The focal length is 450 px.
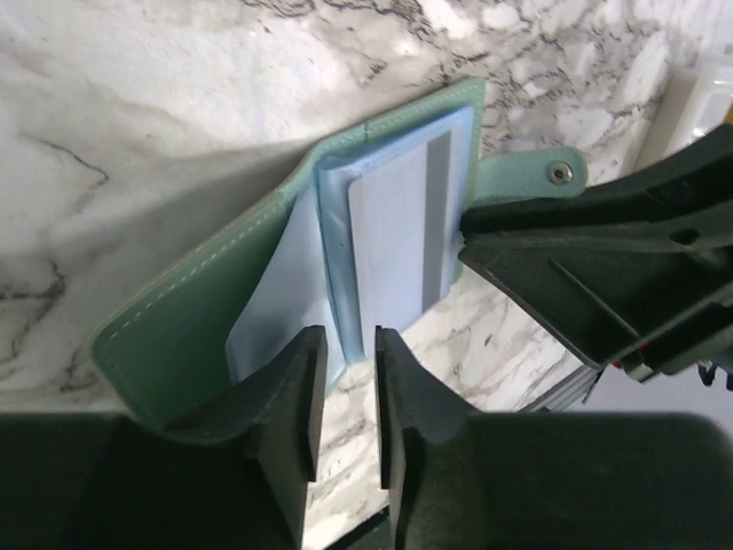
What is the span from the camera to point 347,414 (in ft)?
0.756

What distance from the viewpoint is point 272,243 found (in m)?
0.127

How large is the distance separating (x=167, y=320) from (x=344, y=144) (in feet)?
0.240

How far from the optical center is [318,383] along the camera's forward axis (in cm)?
12.3

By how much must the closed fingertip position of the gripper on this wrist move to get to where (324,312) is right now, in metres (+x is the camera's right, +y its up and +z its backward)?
(-0.009, 0.008, -0.010)

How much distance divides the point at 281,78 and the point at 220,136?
2.3cm

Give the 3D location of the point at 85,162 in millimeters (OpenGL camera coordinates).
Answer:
(-62, 26, -96)

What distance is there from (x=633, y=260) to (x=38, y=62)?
0.625ft

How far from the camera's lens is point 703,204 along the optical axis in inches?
7.41

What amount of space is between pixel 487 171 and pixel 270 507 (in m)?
0.170

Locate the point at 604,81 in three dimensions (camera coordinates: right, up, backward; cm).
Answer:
(13.3, 11.3, -25.2)

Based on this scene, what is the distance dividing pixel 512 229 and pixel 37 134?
17.6cm

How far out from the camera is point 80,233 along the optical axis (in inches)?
4.03

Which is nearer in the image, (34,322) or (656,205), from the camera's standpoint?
(34,322)

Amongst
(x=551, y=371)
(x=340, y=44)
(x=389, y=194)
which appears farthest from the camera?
(x=551, y=371)

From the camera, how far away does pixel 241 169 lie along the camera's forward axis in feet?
0.403

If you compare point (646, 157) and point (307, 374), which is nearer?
point (307, 374)

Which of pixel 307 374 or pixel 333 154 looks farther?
pixel 333 154

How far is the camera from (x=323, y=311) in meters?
0.158

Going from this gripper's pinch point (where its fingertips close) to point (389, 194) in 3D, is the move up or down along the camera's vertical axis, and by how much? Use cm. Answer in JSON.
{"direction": "up", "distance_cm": 4.8}

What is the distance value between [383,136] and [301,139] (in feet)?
0.101

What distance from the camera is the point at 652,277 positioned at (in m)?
0.174

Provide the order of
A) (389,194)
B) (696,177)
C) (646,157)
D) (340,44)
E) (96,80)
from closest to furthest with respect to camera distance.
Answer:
(96,80) < (340,44) < (389,194) < (696,177) < (646,157)

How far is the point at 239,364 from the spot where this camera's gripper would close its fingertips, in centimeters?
3.8

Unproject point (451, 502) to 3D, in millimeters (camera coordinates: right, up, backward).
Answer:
(7, -18, -36)

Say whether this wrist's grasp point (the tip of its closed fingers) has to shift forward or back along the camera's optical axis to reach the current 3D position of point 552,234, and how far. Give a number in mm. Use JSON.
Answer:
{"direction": "forward", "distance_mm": 28}

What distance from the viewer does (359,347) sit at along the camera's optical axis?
0.183 m
